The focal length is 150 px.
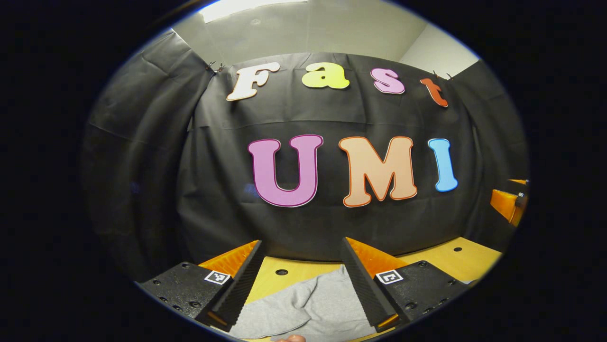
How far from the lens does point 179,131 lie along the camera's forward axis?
20.47 inches

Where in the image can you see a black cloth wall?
(142, 156)

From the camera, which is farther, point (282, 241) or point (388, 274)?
point (282, 241)

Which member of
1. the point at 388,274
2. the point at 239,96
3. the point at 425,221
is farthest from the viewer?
the point at 239,96

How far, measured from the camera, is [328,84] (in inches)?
22.92

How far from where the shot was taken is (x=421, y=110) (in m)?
0.518

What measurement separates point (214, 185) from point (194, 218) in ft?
0.716

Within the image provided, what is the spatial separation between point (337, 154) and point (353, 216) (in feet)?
0.918

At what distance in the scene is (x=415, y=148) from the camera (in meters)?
0.521

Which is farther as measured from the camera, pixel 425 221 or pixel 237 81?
pixel 237 81

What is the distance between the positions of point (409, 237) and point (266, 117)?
2.854ft

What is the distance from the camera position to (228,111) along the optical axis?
629mm

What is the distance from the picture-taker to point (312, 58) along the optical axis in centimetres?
62.3

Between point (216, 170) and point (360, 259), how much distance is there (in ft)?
2.209

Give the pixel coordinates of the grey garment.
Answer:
(308,308)

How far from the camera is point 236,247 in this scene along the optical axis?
587mm

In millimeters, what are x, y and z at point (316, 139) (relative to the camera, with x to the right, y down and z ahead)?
(48, -137, 533)

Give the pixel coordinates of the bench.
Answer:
(455, 261)

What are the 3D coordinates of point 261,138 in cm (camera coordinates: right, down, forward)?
(-17.4, -16.3, 59.2)

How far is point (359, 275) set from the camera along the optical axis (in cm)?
7.5
